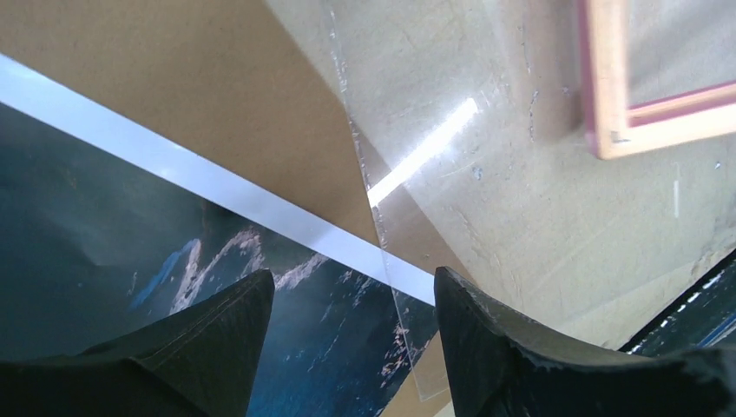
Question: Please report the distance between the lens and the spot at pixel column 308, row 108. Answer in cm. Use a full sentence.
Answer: From the lens, the spot at pixel column 308, row 108 is about 17.3 centimetres away.

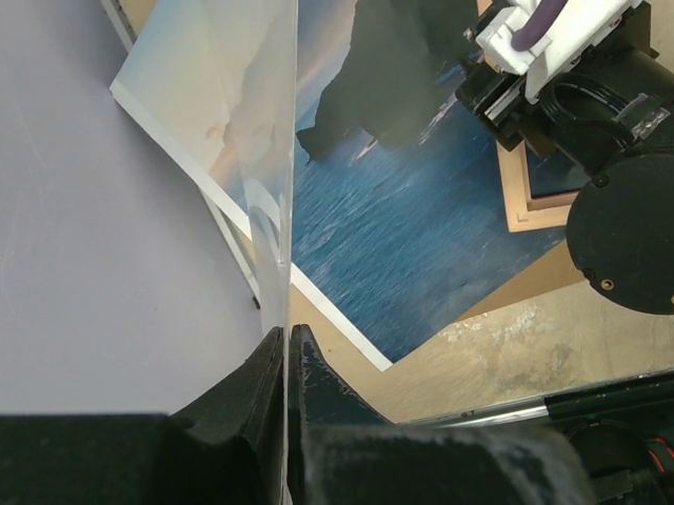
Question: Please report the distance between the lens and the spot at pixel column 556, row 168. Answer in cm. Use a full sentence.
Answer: From the lens, the spot at pixel column 556, row 168 is about 35.5 centimetres away.

